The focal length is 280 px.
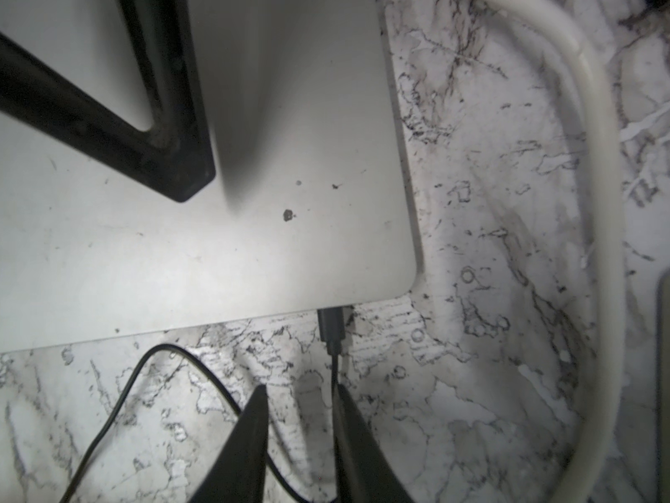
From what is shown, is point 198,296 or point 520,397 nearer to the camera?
point 198,296

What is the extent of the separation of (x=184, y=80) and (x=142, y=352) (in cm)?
10.0

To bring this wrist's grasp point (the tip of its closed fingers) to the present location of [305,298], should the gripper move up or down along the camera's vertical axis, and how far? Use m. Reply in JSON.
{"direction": "up", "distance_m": 0.033}

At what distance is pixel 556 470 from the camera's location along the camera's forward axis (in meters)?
0.121

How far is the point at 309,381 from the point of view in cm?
11.4

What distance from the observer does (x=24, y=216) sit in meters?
0.095

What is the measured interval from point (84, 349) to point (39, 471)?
48mm

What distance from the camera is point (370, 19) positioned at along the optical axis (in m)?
0.114

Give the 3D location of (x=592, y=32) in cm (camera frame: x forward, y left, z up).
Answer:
(12.9, -10.6, 8.5)

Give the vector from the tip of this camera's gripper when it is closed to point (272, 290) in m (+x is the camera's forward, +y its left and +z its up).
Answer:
(0.008, 0.013, 0.035)

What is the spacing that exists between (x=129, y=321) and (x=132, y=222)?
0.035m

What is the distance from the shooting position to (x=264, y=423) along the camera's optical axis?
0.275 ft

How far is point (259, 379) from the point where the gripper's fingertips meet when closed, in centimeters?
2.6

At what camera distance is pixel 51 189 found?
97 millimetres

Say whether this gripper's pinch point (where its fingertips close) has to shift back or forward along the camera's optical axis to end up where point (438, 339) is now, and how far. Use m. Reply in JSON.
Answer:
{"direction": "forward", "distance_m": 0.023}

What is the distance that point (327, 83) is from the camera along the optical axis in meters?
0.111

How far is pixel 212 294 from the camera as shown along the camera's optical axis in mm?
101

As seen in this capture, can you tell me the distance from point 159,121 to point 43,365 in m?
0.113

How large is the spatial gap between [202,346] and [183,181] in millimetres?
66

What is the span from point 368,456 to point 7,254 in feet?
0.468

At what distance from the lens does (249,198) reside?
106mm

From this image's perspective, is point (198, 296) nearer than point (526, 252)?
Yes

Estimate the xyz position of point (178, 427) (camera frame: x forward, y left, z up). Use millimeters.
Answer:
(109, 64, -67)

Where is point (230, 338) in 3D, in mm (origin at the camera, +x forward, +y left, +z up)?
(112, 43, -33)
